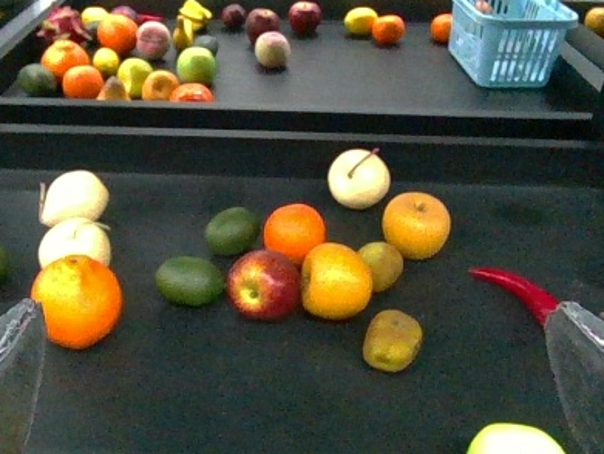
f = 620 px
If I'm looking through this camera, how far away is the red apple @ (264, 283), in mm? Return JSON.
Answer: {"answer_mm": 682}
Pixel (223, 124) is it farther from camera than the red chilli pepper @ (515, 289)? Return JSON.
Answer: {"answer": true}
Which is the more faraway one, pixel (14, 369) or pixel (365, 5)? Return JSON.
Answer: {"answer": "pixel (365, 5)"}
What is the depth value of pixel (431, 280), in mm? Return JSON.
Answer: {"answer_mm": 798}
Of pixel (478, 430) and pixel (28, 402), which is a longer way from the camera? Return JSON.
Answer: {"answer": "pixel (478, 430)"}
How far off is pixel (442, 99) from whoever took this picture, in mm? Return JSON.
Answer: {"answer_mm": 1315}
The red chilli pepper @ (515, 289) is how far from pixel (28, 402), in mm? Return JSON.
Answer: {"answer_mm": 752}
